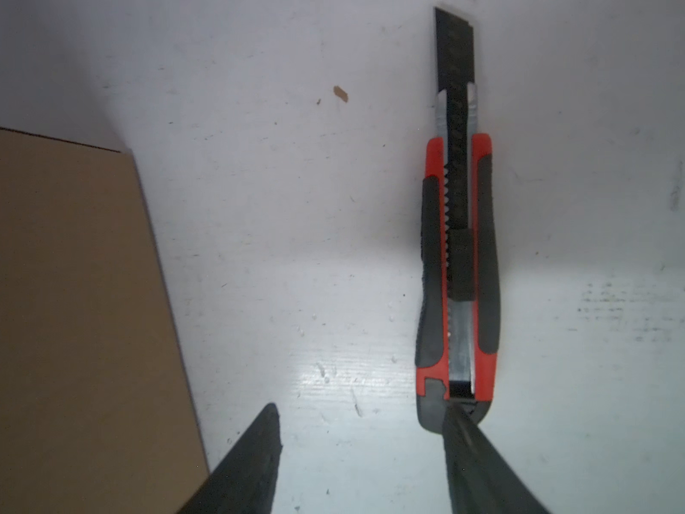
Please estimate how far the point at (292, 347) lies from the box at pixel (55, 312). (Unit: mm) approx. 106mm
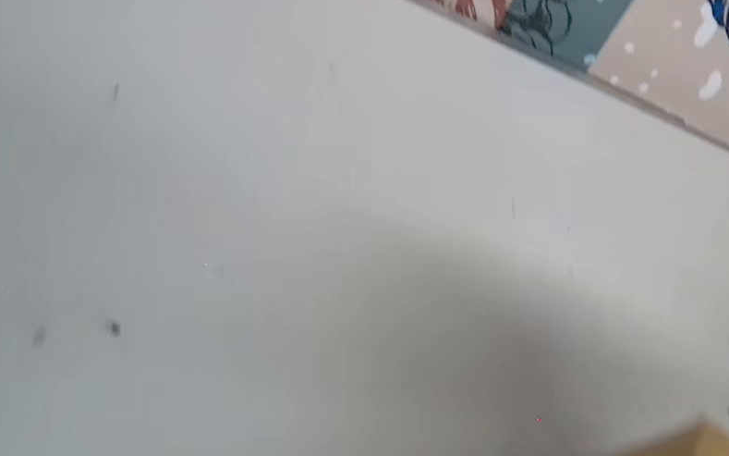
Please estimate how far the point at (634, 10) lies from the point at (266, 87). (Unit: mm) approx. 295mm
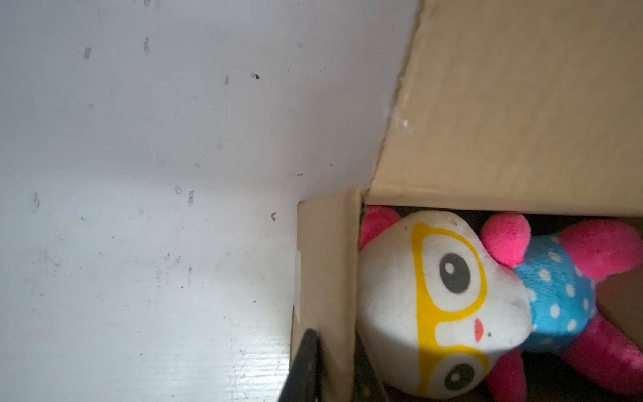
Please estimate how far the white plush toy at pixel (439, 305) lies from the point at (293, 263). (Unit: mm) approx. 119mm
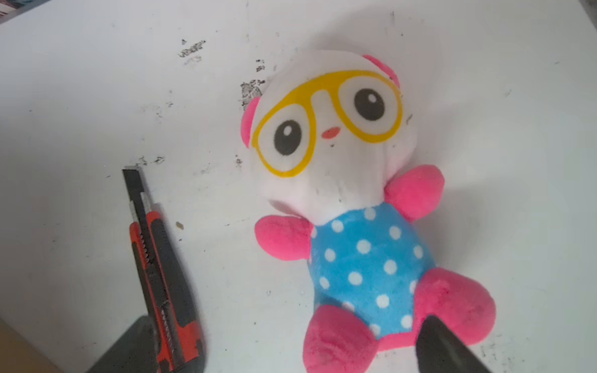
Please estimate how far the plush toy at pixel (350, 207) lies from the point at (321, 116). (Unit: mm) approx. 55mm
